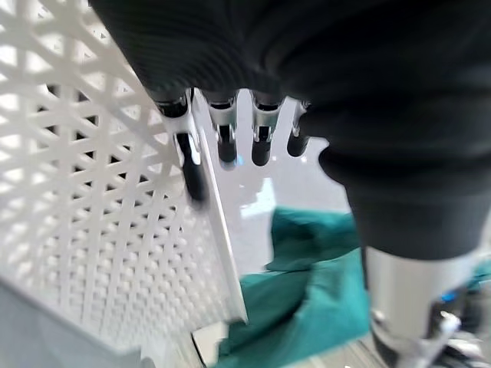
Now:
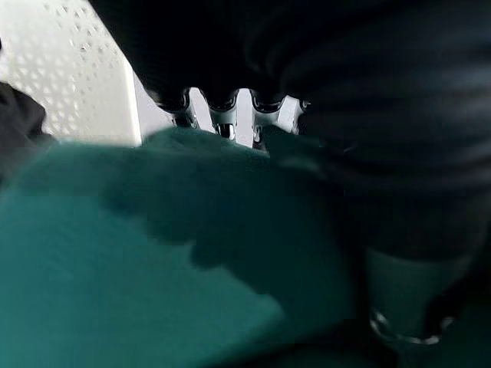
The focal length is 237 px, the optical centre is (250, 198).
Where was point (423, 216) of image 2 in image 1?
on the gripper
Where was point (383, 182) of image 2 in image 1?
on the gripper
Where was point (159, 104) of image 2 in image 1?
on the gripper
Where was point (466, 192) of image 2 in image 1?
on the gripper
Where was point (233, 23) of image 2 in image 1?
on the gripper
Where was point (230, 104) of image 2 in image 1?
on the gripper
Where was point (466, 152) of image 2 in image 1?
on the gripper
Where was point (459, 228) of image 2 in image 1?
on the gripper
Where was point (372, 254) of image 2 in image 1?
on the gripper
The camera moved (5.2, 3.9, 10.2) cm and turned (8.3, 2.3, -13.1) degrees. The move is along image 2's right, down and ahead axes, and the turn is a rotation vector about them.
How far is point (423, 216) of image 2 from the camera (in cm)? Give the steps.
In image 1: it moves with the camera, so can't triangulate
Depth by eye: about 6.0 cm
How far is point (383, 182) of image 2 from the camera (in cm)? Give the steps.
In image 1: it moves with the camera, so can't triangulate
Depth by eye: about 6.0 cm
